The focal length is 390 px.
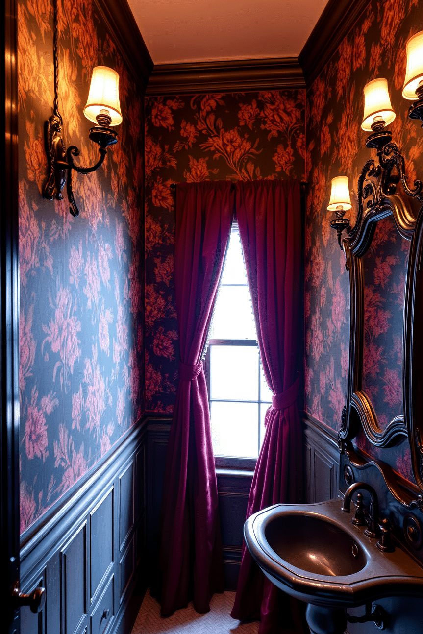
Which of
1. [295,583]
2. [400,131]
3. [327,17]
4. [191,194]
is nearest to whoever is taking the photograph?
[295,583]

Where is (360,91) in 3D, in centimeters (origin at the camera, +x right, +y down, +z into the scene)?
(65, -97, 172)

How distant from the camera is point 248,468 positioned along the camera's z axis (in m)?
2.49

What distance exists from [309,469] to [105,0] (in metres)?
2.56

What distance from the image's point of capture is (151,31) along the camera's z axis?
2165mm

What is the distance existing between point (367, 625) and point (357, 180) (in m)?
1.83

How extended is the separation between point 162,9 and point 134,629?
3259 millimetres

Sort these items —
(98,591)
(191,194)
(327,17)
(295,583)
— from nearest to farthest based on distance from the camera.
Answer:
(295,583)
(98,591)
(327,17)
(191,194)

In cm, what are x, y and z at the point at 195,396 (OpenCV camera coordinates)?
(-10, 50, 243)

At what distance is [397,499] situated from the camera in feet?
4.07

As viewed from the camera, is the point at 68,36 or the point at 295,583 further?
the point at 68,36

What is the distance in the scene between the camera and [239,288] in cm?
258

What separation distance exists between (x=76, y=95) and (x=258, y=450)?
2170 millimetres

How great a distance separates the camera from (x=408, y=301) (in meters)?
1.22

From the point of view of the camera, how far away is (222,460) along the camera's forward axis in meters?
2.52

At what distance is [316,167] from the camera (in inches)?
89.5

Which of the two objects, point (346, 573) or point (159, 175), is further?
point (159, 175)

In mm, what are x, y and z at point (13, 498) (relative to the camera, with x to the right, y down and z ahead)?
(-456, 420, 889)

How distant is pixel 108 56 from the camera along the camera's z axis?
1.90 meters

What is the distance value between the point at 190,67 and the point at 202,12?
0.43 m

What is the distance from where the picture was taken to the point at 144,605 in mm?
2272

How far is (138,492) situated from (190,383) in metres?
0.72

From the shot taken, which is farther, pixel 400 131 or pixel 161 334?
pixel 161 334
